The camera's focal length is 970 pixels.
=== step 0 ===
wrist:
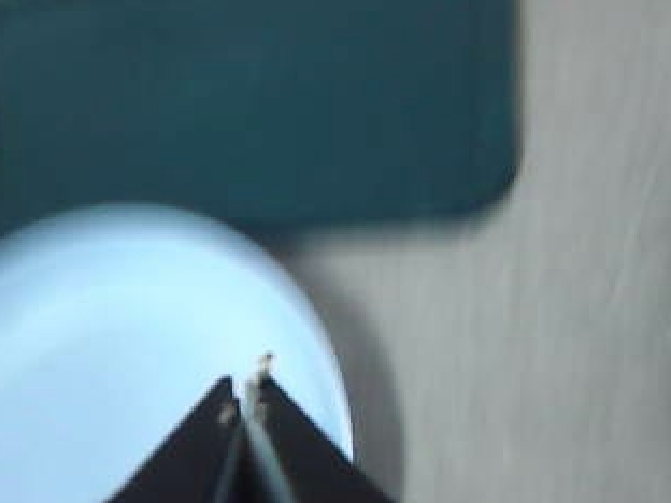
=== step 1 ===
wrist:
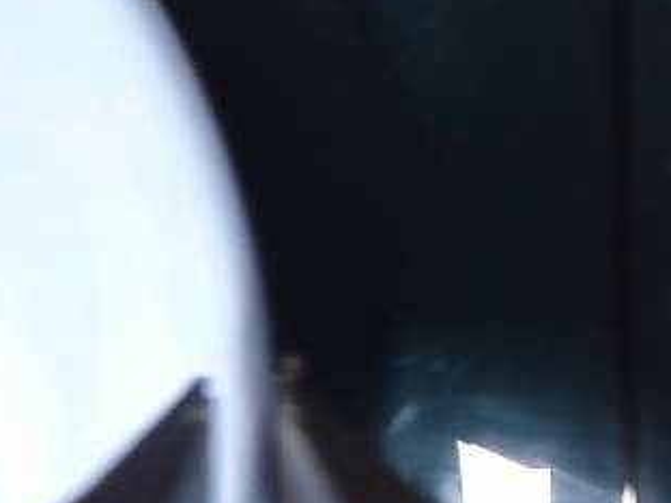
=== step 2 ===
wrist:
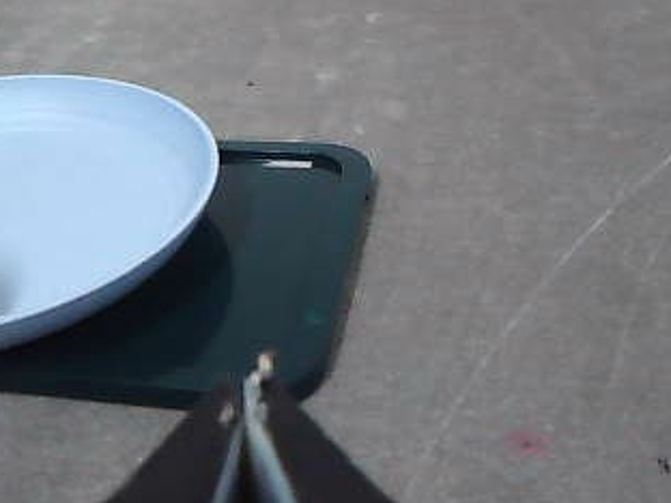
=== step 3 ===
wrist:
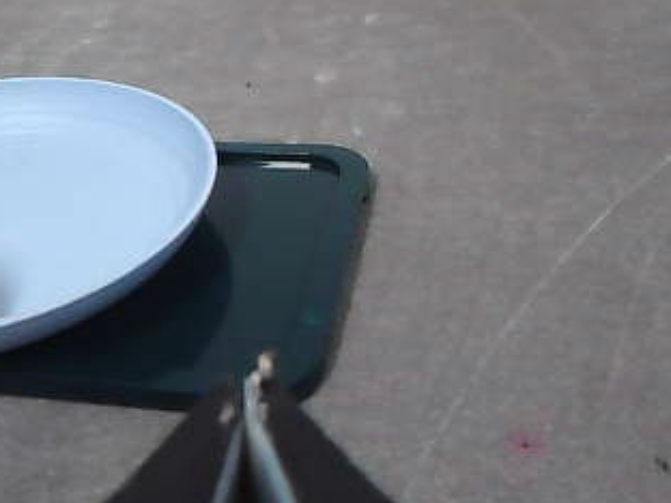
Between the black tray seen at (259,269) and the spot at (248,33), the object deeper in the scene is the spot at (248,33).
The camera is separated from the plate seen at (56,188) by 15.8 in.
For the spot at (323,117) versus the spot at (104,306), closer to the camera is the spot at (104,306).
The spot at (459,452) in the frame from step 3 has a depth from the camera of 11.5 in.
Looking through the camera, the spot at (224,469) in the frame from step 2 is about 4.0 in away.
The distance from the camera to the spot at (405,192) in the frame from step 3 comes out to 16.3 in.
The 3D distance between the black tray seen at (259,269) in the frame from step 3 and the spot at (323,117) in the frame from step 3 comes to 5.3 in.
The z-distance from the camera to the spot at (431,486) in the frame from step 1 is 5.9 in.
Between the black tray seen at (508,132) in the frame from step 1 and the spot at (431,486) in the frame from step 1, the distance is 2.1 in.
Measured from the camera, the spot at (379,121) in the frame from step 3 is 18.4 in away.
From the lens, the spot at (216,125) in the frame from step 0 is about 15.0 in away.
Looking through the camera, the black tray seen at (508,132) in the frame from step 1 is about 5.4 in away.
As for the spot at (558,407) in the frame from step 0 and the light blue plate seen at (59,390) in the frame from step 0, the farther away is the light blue plate seen at (59,390) in the frame from step 0.
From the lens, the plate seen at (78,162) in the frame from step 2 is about 16.3 in away.
